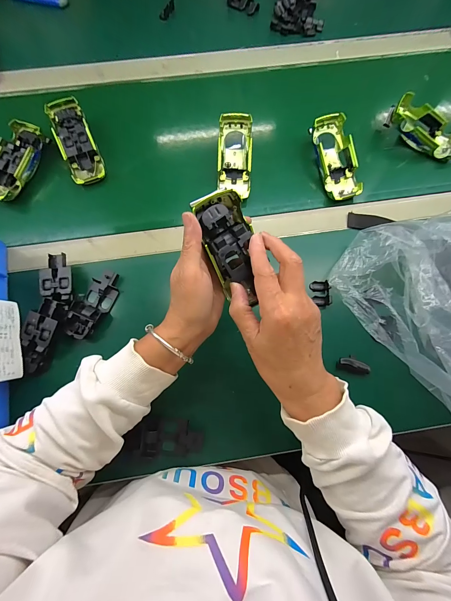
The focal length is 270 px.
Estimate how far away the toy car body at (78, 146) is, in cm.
43.0
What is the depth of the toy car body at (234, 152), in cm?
43.4
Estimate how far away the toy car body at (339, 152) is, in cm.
43.6
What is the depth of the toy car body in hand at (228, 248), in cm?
28.0
